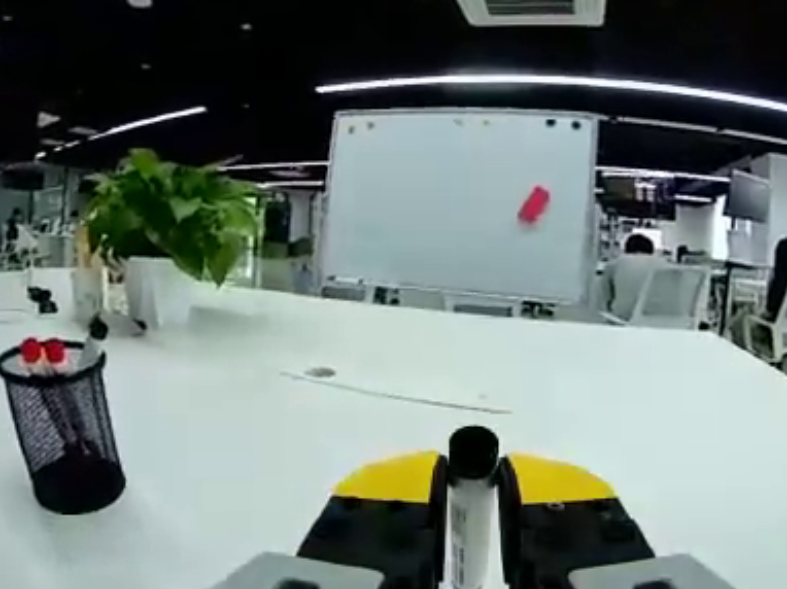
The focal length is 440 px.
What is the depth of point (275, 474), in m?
0.289
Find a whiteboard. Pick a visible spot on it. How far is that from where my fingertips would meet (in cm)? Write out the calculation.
Where the fingertips would meet: pixel (492, 435), depth ≈ 12.8 cm
Whiteboard: pixel (431, 188), depth ≈ 142.0 cm
Ahead = object depth - fingertip depth = 142.0 - 12.8 = 129.2 cm
Right of the fingertips ≈ -9.1 cm
Down from the fingertips ≈ -28.7 cm
Straight-line distance = sqrt(ahead^2 + right^2 + down^2) = sqrt(129.2^2 + (-9.1)^2 + (-28.7)^2) = 132.7 cm
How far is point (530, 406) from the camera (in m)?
0.479
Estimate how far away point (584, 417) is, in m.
0.449
